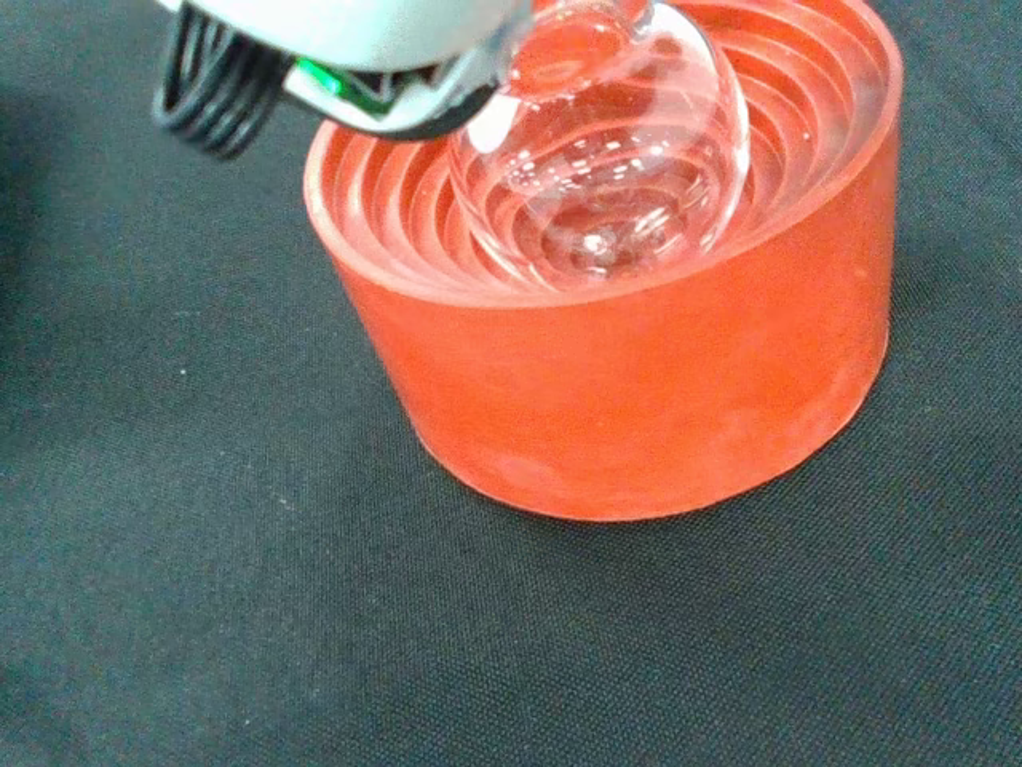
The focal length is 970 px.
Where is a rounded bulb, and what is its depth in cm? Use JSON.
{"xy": [601, 168], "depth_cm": 15.6}
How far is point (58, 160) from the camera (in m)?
0.28
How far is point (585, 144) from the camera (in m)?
0.15
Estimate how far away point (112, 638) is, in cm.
17.1
